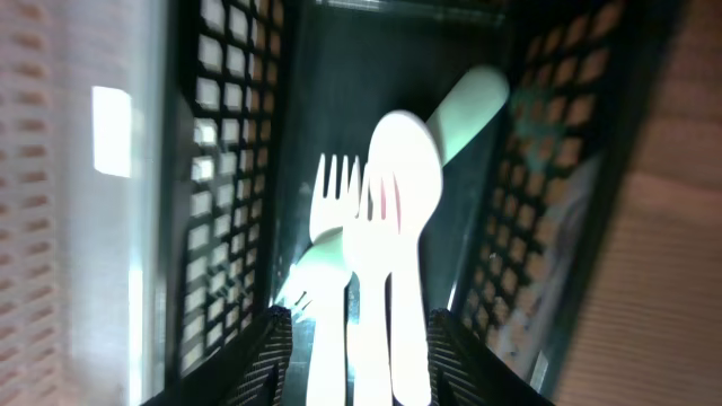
Is my end effector aligned on the spoon @ [402, 150] inside 5 centimeters? -> yes
aim check on the fork @ [367, 266], tolerance 5 centimeters -> yes
how to center the jaws on the black container @ [311, 65]? left or right, up or down, how much
I need it in centimeters. -> left by 2.2 centimeters, up by 5.8 centimeters
Distance the end effector must still advance to come level with the fork @ [367, 266], in centimeters? -> 6.6 centimeters
